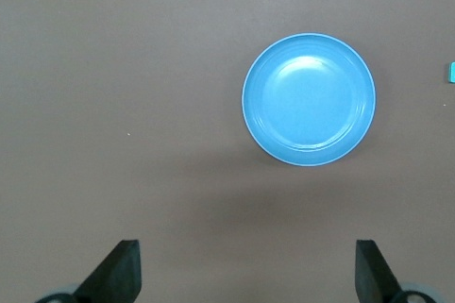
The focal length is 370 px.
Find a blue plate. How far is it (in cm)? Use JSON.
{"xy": [308, 99], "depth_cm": 55.7}
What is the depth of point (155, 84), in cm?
56.0
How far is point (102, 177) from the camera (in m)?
0.577
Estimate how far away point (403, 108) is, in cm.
56.8
